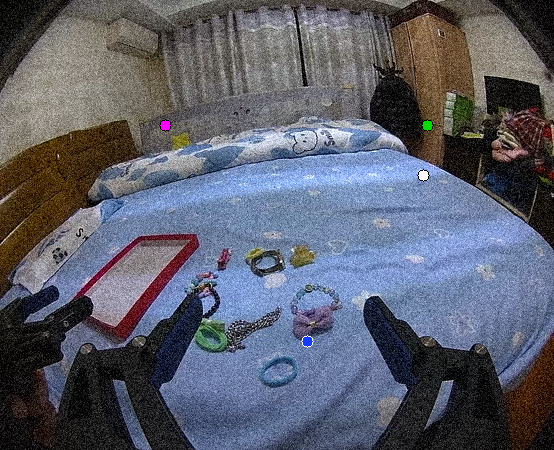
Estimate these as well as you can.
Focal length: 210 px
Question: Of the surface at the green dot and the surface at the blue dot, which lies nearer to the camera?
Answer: the surface at the blue dot

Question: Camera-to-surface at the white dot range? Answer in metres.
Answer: around 0.68 metres

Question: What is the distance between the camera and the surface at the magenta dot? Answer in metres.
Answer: around 1.49 metres

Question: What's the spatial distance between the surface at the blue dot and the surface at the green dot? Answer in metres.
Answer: around 2.37 metres

